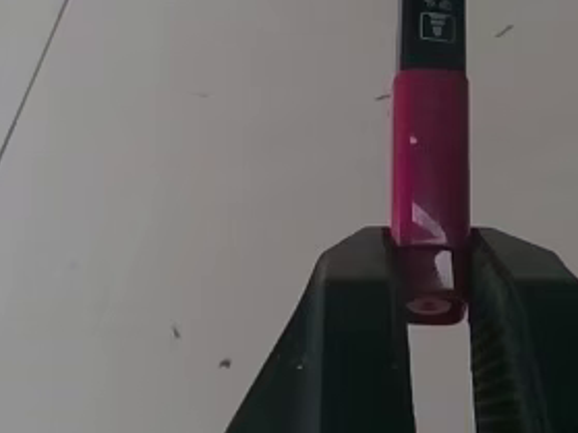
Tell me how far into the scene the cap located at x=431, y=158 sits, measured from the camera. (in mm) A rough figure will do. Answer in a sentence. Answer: The camera's distance to the cap located at x=431, y=158 comes out to 99 mm.
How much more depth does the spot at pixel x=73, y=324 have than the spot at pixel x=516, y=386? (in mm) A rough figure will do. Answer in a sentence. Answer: With the spot at pixel x=516, y=386 set to zero depth, the spot at pixel x=73, y=324 sits at 154 mm.
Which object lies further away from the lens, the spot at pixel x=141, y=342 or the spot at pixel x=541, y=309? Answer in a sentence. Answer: Of the spot at pixel x=141, y=342 and the spot at pixel x=541, y=309, the more distant from the viewpoint is the spot at pixel x=141, y=342.
